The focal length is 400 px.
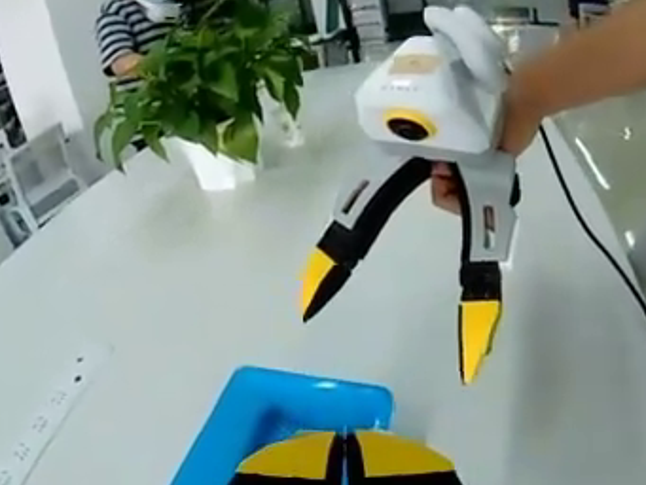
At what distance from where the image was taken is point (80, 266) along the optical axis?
2.008 feet

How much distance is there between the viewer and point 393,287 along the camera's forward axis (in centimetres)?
40.7

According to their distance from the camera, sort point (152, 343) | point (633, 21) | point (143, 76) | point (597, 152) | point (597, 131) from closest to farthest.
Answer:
point (633, 21), point (152, 343), point (143, 76), point (597, 152), point (597, 131)

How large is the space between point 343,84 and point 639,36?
120.8cm

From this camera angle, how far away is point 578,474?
0.20 m

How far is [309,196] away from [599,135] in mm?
2960

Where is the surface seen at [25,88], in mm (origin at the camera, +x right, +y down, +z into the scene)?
(-2515, -1304, 2495)

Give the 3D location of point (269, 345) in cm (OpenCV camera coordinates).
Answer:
(-5.2, 9.9, 37.5)

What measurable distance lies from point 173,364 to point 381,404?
23.4 centimetres

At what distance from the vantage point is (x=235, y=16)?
59.3cm

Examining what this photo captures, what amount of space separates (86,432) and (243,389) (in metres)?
0.20

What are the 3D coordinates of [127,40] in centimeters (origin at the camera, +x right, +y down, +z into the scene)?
(-72.1, -73.9, 120.9)

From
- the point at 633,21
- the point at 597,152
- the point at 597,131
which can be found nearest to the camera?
the point at 633,21

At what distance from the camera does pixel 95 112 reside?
262.2 centimetres

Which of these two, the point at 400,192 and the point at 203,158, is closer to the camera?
the point at 400,192

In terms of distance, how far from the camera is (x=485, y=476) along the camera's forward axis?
8.72 inches

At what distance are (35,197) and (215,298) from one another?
85.94 inches

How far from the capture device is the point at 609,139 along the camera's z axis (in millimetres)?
2413

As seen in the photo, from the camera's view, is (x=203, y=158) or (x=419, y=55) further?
(x=203, y=158)

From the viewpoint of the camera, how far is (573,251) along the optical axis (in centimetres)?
38.5

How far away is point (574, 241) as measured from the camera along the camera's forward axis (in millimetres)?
396

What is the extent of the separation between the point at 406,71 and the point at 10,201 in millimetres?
2622

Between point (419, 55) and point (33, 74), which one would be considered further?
point (33, 74)
